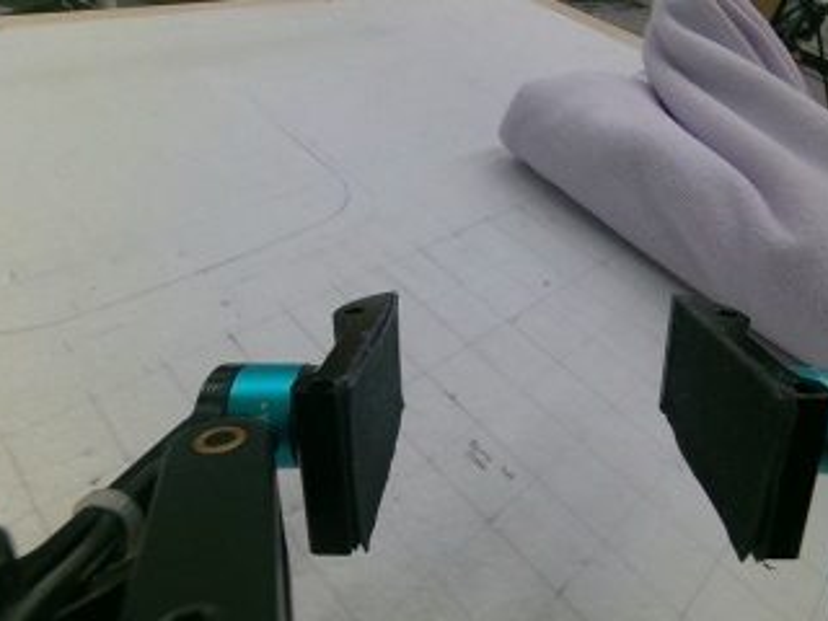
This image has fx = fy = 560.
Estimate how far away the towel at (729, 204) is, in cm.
21.9
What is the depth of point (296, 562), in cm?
13.0
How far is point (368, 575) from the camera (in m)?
0.131
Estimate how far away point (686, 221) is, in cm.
22.3
